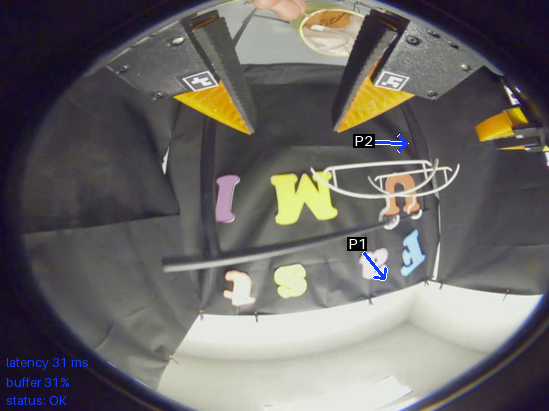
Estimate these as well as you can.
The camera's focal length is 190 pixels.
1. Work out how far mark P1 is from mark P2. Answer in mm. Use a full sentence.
Between mark P1 and mark P2, the distance is 1035 millimeters.
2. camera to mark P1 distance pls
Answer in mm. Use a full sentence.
The camera is separated from mark P1 by 962 millimeters.
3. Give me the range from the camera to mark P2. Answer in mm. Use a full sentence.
The z-distance from the camera to mark P2 is 904 millimeters.
